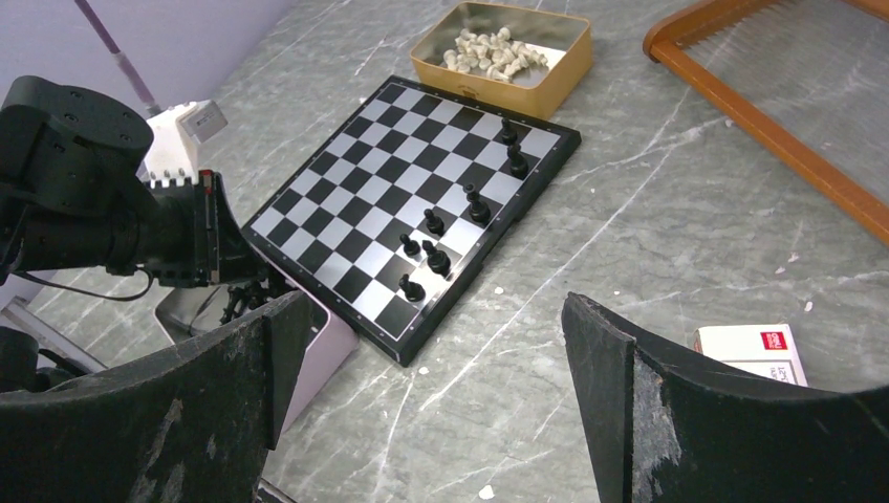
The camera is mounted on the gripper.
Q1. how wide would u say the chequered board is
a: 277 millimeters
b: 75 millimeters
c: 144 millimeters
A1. a

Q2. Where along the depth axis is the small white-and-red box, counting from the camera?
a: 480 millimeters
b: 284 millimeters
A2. b

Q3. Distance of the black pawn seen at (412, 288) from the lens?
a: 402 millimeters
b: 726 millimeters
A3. a

